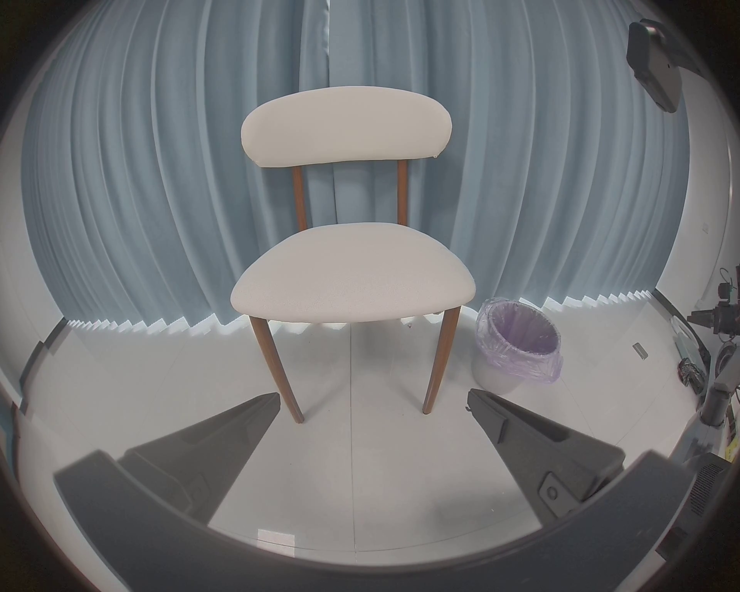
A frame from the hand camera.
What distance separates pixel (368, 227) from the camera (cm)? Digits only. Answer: 50.3
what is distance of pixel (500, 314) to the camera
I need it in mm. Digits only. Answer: 565
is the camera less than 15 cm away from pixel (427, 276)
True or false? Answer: false
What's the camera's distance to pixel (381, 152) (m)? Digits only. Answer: 0.409
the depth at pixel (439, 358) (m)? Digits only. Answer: 0.373
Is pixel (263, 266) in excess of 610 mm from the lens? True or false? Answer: false
